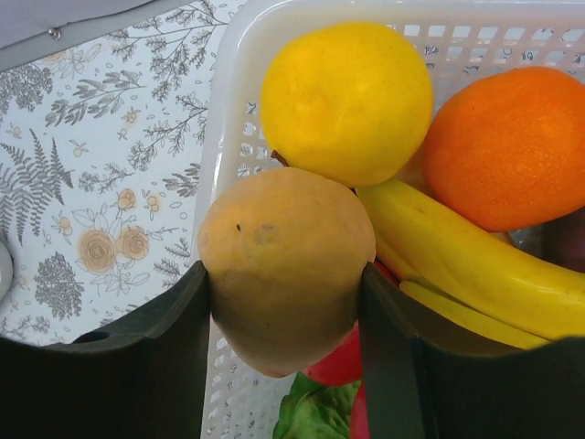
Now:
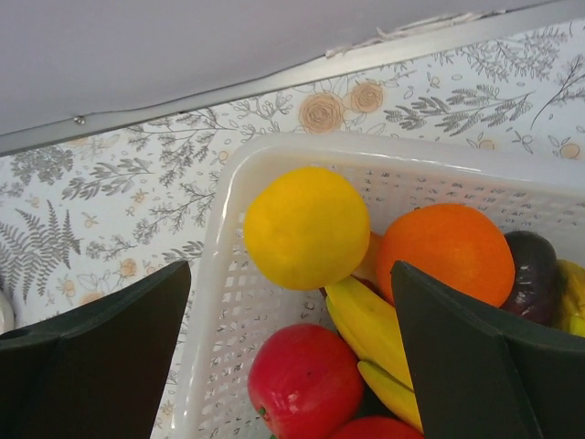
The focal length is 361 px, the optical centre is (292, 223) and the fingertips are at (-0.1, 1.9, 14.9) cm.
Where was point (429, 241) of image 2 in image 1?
[502, 112]
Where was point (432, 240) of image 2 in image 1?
[508, 110]
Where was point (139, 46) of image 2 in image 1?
out of view
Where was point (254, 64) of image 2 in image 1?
out of view
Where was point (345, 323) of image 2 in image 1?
[385, 237]
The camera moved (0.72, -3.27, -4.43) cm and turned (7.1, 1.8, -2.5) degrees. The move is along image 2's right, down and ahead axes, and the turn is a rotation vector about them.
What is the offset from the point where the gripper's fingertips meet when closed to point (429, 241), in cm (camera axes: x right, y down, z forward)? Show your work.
In image 1: (502, 112)
Lens distortion: small
Corrected for the turn = (502, 112) rotated by (-7.1, -1.8, 2.5) degrees = (485, 169)
Disparity in y = 169 − 241 = -72 px
Pixels from centre = 169 − 223 = -54 px
Depth = (focal length × move down − pixels from centre × move ahead) / disparity = (361 × (-3.27) − (-54) × (-4.43)) / (-72) = (-1180.47 − 239.22) / (-72) = -1419.69 / (-72) = 19.7 cm
Right of the camera = (x − centre x) × depth / focal length = (429 − 292) × 19.7 / 361 = 7.5 cm
Down from the camera = (y − centre y) × depth / focal length = (241 − 223) × 19.7 / 361 = 1.0 cm
Offset = (right, down, depth) − fingertips = (7.5, 1.0, 19.7) − (-0.1, 1.9, 14.9) = (7.6, -0.9, 4.8) cm
Is that point where the fingertips would close? no
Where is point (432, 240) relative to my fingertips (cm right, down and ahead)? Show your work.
In image 1: (508, 110)
Lens distortion: small
Corrected for the turn = (508, 110) rotated by (-7.1, -1.8, 2.5) degrees = (491, 168)
Disparity in y = 168 − 240 = -72 px
Pixels from centre = 168 − 223 = -55 px
Depth = (focal length × move down − pixels from centre × move ahead) / disparity = (361 × (-3.27) − (-55) × (-4.43)) / (-72) = (-1180.47 − 243.65) / (-72) = -1424.12 / (-72) = 19.8 cm
Right of the camera = (x − centre x) × depth / focal length = (432 − 292) × 19.8 / 361 = 7.7 cm
Down from the camera = (y − centre y) × depth / focal length = (240 − 223) × 19.8 / 361 = 0.9 cm
Offset = (right, down, depth) − fingertips = (7.7, 0.9, 19.8) − (-0.1, 1.9, 14.9) = (7.8, -1.0, 4.9) cm
Is that point where the fingertips would close? no
